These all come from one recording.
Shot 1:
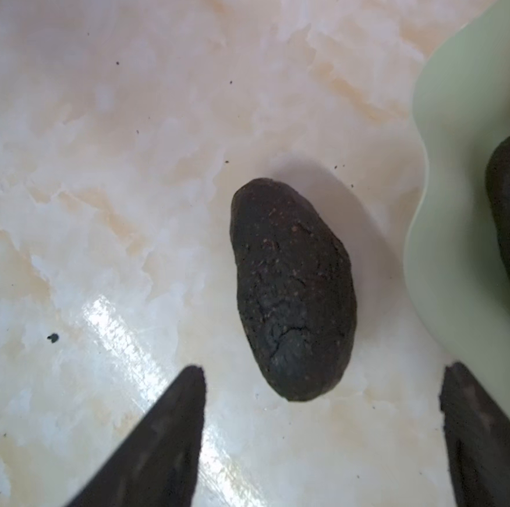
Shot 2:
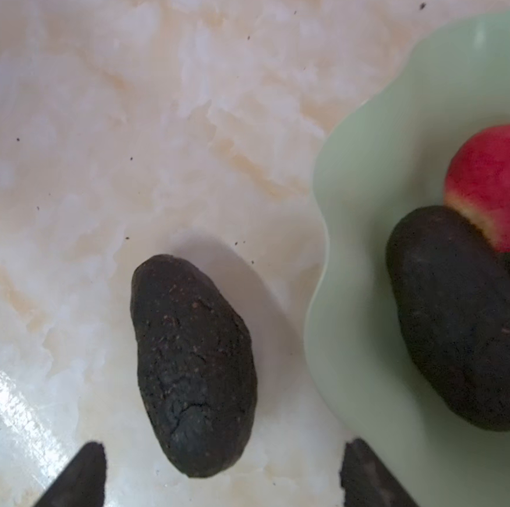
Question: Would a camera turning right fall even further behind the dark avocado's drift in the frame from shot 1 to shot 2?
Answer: Yes

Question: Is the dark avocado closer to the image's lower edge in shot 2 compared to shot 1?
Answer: Yes

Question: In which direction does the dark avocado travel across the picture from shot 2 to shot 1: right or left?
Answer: Right

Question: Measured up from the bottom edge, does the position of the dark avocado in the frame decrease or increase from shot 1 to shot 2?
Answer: Decrease

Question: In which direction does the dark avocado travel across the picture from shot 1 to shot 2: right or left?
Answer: Left

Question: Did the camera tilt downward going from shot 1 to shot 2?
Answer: No

